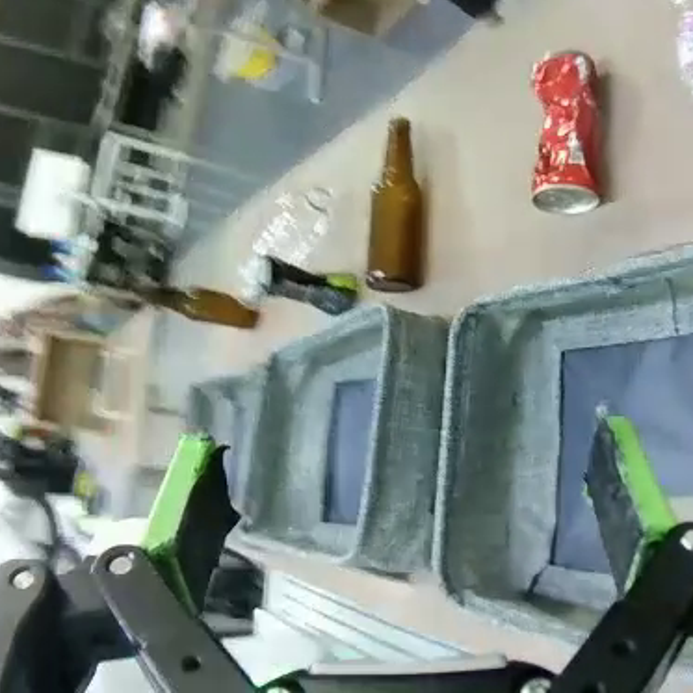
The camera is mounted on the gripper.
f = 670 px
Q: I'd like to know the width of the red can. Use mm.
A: 46
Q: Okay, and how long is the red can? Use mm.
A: 129
